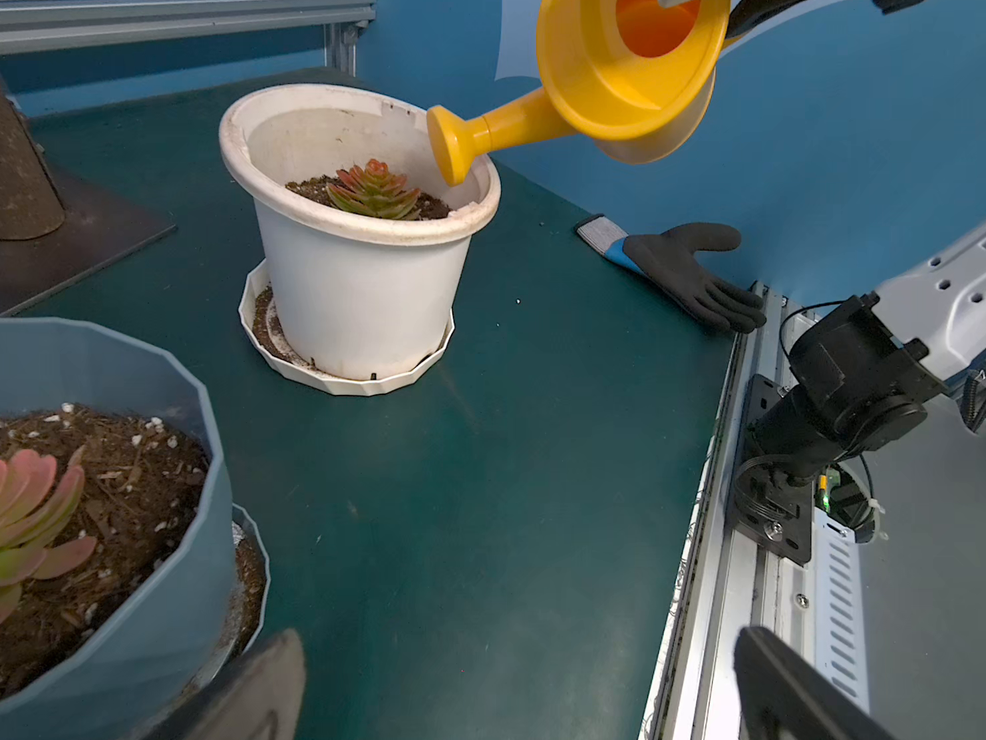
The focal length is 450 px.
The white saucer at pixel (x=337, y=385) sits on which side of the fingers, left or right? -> left
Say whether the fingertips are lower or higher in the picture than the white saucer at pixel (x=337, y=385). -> lower
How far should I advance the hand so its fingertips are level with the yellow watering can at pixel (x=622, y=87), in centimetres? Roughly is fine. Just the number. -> 20
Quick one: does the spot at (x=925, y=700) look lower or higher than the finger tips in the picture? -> lower
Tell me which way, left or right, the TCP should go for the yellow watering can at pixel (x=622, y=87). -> right
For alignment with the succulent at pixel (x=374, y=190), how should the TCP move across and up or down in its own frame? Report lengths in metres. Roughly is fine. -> 0.09 to the left, 0.06 up
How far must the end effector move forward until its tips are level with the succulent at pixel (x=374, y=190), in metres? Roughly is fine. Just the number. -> 0.25
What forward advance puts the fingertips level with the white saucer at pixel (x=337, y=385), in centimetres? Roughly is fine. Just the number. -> 22
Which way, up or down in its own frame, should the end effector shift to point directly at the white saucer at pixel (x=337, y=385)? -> down
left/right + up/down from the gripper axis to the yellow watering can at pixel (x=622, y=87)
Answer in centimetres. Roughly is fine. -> 5 to the right, 11 up
